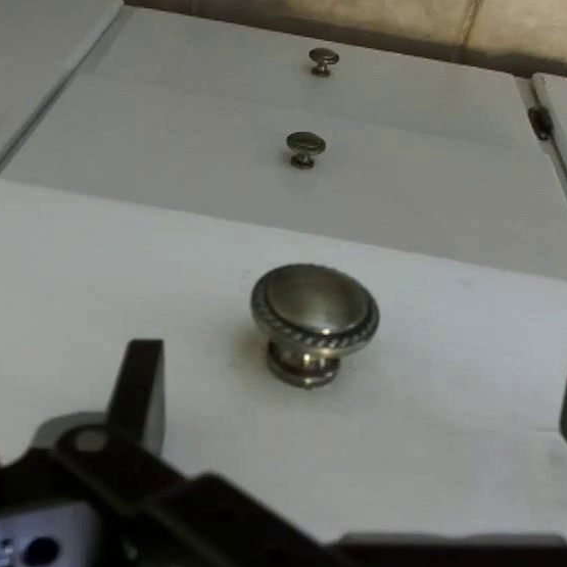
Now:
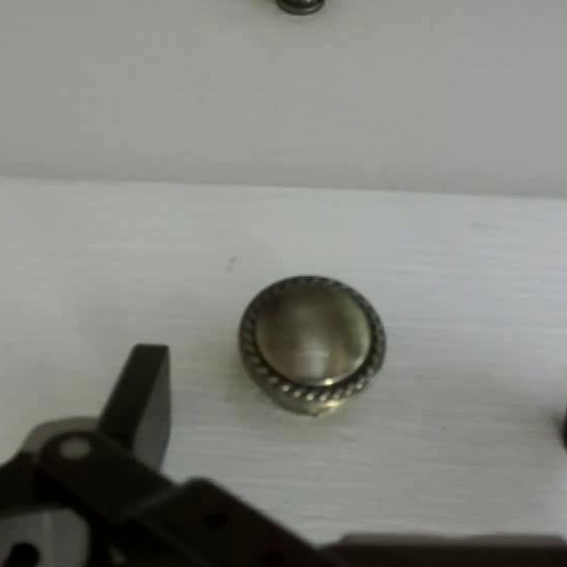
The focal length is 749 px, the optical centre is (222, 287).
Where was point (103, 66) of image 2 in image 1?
hidden
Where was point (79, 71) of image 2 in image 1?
hidden
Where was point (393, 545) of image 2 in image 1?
on the gripper
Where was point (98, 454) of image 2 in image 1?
on the gripper
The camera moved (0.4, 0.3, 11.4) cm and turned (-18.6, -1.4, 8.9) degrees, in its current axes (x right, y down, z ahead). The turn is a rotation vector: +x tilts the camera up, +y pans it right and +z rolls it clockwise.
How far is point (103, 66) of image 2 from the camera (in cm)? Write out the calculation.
In image 1: hidden, so can't triangulate
Estimated depth ≈ 24.8 cm
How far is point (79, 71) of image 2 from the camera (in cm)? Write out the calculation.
In image 1: hidden, so can't triangulate
Estimated depth ≈ 24.7 cm
